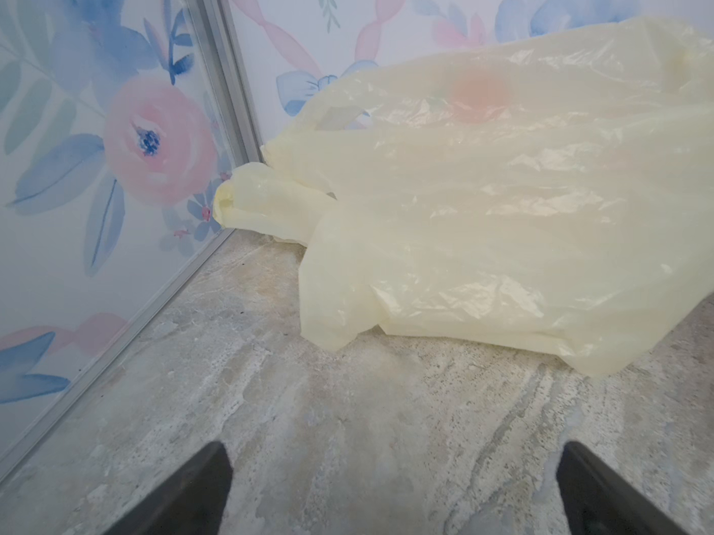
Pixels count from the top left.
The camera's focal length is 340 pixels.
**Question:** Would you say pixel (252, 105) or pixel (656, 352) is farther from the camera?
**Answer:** Pixel (252, 105)

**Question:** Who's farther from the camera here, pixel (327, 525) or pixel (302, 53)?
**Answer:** Pixel (302, 53)

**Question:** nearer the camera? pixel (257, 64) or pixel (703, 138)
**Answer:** Pixel (703, 138)

